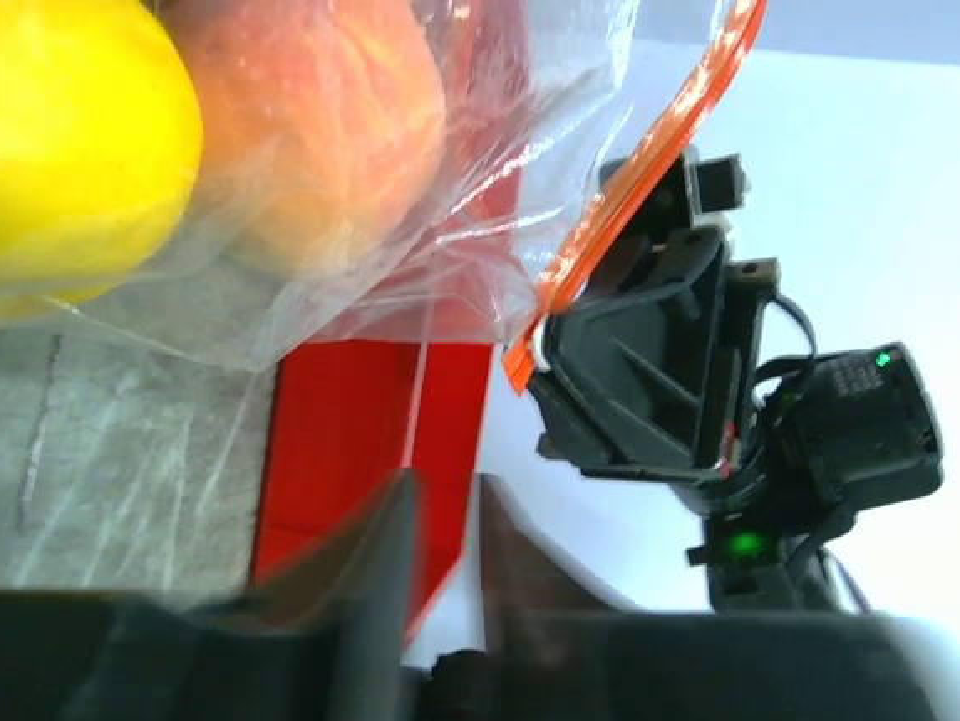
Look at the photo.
Distance between end-effector fingertips and the yellow fruit at (103, 99)?
9.6 centimeters from the fingertips.

